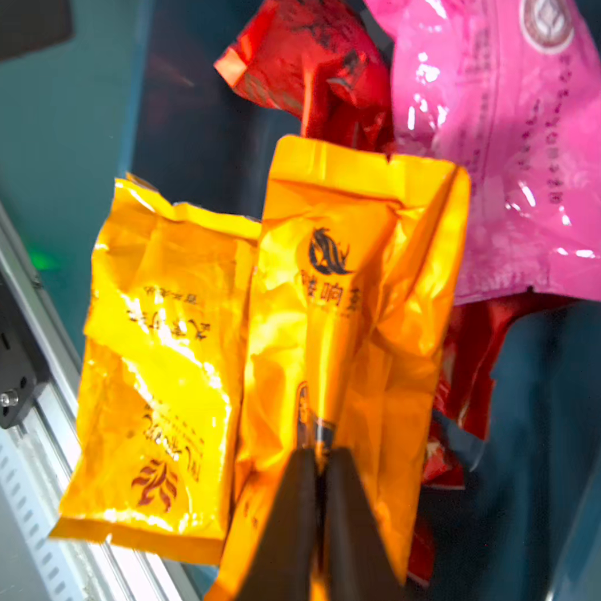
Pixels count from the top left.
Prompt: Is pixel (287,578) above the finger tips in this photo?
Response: No

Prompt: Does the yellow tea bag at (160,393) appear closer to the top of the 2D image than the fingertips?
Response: Yes

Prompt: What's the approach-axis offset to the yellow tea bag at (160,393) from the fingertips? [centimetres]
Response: 2.1 cm

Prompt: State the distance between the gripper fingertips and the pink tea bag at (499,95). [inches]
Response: 4.2 in

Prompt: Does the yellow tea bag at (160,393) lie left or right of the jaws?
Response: Left

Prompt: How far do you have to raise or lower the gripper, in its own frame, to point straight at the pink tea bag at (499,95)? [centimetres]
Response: Up: 7.9 cm

